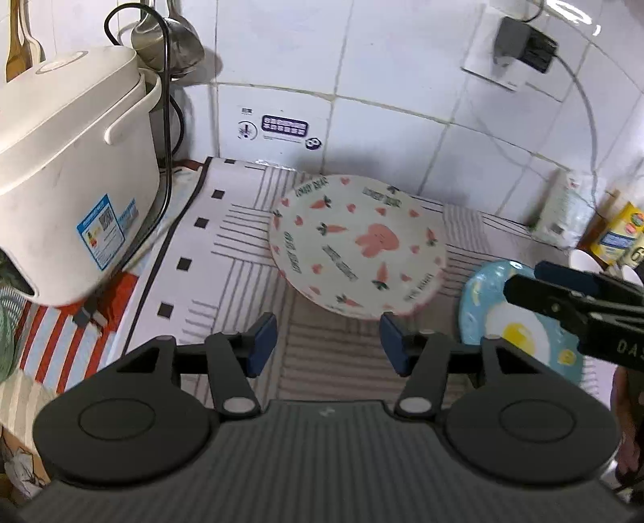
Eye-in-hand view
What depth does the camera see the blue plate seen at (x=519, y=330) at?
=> It's about 28.8 centimeters away.
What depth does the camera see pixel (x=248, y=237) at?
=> It's about 33.3 centimeters away.
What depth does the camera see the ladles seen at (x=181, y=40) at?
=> It's about 22.9 centimeters away.
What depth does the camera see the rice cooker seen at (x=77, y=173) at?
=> It's about 17.2 centimeters away.
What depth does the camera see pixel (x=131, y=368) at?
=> It's about 7.0 centimeters away.
